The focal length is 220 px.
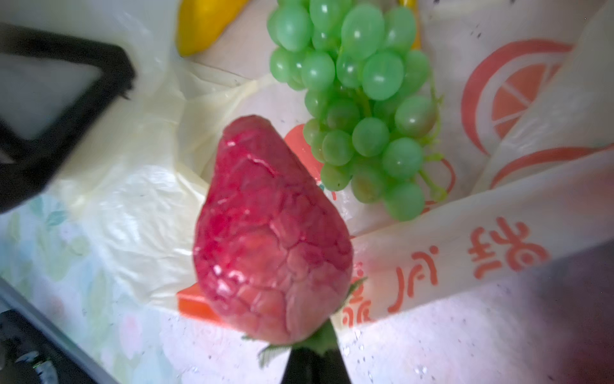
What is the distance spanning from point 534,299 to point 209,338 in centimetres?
23.8

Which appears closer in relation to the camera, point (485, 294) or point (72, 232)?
point (485, 294)

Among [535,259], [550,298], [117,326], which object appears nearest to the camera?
[535,259]

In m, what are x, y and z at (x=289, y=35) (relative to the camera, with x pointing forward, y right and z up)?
(0.106, -0.010, 0.075)

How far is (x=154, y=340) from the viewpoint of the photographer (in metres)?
0.21

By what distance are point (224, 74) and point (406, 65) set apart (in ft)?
0.47

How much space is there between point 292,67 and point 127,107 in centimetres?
9.8

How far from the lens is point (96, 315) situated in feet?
0.77

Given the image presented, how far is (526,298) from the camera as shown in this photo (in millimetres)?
126

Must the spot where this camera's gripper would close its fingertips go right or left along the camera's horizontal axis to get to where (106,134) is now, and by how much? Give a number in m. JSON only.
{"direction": "left", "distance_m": 0.114}

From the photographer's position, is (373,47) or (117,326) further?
(117,326)

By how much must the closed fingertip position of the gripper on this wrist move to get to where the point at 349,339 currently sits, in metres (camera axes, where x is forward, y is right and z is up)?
(0.061, 0.028, -0.044)

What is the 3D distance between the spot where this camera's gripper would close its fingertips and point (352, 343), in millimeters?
83

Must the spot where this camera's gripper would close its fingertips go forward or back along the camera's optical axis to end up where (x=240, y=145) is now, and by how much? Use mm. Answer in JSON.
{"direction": "back", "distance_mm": 20}

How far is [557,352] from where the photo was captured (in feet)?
0.40

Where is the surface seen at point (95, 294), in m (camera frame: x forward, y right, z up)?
(0.233, -0.232, -0.097)

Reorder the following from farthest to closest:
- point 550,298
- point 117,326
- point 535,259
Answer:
point 117,326 → point 550,298 → point 535,259

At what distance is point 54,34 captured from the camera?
0.316 feet

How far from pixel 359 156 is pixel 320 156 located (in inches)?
1.06

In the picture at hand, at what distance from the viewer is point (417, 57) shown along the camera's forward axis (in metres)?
0.10

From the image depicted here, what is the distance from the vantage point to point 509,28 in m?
0.12

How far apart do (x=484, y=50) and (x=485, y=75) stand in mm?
14

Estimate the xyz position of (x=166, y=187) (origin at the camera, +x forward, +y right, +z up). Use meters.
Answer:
(0.130, -0.087, 0.006)

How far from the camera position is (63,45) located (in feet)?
0.32

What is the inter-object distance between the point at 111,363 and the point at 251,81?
0.31m

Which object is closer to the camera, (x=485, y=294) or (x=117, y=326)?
(x=485, y=294)

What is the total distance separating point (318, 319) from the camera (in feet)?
0.22
